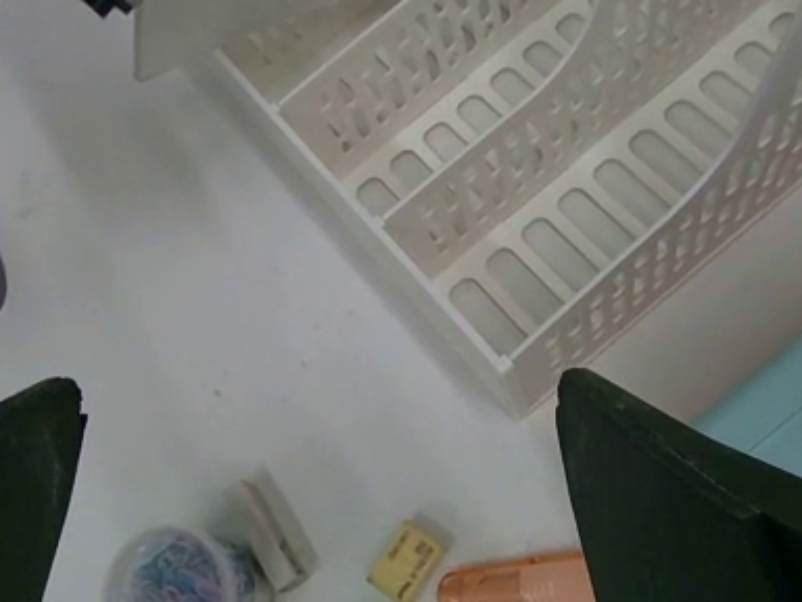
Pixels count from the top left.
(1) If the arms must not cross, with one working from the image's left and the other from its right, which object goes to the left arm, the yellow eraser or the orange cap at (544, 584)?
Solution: the yellow eraser
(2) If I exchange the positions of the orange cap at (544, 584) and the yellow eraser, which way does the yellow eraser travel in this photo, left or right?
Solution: right
